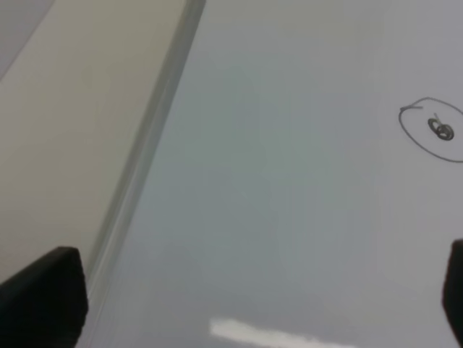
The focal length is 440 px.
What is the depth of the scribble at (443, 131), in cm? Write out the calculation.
Physical span ≈ 2.9 cm
Edge pixels: (430, 118), (452, 139)
Span in the image = √((452 − 430)² + (139 − 118)²) = 30 px
Distance from the camera = focal length × physical span ÷ span in the image = 440 × 2.9 ÷ 30 = 42.5 cm
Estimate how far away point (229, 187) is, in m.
0.39
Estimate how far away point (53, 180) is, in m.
0.38
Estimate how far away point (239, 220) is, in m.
0.37
